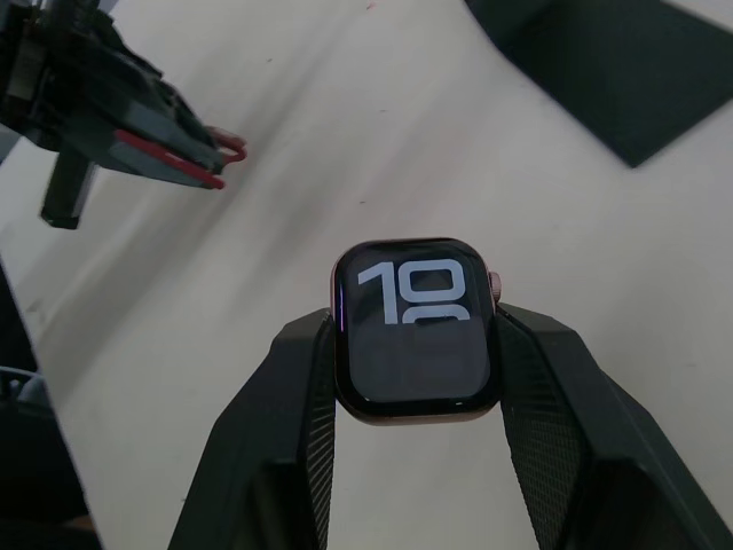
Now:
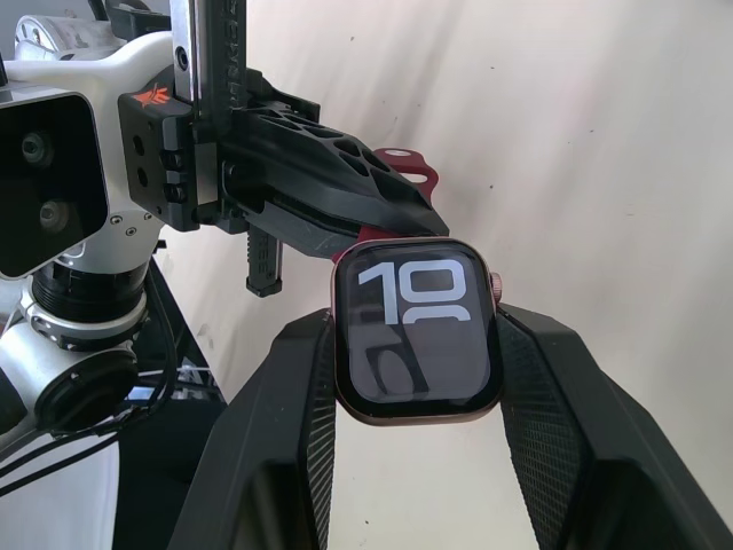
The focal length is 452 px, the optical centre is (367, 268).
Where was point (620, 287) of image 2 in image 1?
hidden
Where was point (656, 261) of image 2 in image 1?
hidden
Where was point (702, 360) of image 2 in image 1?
hidden
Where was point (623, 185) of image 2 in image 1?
[432, 217]
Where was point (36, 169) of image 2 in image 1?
out of view
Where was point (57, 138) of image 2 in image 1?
out of view
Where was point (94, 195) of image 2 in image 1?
out of view
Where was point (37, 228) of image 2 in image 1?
out of view
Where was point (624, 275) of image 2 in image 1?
hidden
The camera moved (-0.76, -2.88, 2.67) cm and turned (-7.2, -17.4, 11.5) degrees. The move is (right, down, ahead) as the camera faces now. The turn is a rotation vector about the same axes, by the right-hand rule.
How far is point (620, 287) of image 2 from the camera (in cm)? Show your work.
Match in image 1: hidden, so can't triangulate
Depth ≈ 14.3 cm
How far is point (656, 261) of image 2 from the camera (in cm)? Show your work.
Match in image 1: hidden, so can't triangulate
Depth ≈ 13.6 cm
